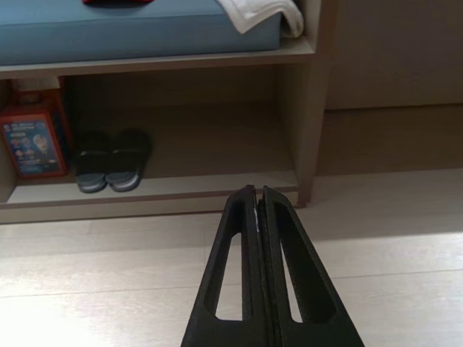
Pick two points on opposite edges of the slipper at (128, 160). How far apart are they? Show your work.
True size ≈ 9.7 cm
Opposite edges: (112, 157), (145, 164)
Apparent size = √((145 - 112)² + (164 - 157)²) = 34 px
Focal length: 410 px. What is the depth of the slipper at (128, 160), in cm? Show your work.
Distance from the camera = focal length × true size / apparent size = 410 × 9.7 / 34 = 117.0 cm
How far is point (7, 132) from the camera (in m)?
1.046
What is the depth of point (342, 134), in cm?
138.9
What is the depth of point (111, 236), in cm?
106.8
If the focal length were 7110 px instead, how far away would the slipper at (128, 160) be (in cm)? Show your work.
Distance from the camera = focal length × true size / apparent size = 7110 × 9.7 / 34 = 2028.4 cm
